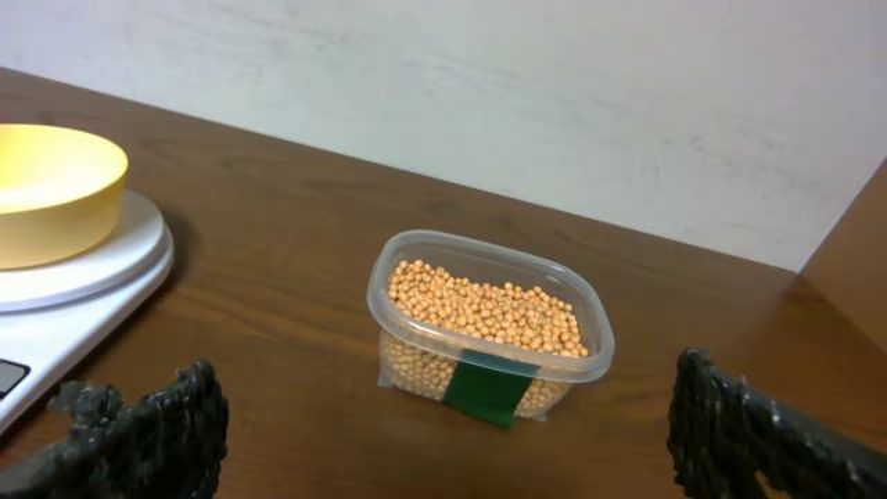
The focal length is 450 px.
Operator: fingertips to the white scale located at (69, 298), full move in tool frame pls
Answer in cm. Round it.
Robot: 22 cm left / 7 cm down / 15 cm forward.
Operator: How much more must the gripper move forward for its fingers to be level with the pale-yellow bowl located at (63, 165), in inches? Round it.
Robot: About 9 in.
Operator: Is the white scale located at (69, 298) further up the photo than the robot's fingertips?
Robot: Yes.
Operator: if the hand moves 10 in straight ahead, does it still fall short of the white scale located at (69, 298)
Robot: No.
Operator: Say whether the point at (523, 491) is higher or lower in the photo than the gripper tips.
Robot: Lower.
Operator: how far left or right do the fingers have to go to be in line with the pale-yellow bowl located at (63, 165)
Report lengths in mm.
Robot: 265 mm left.
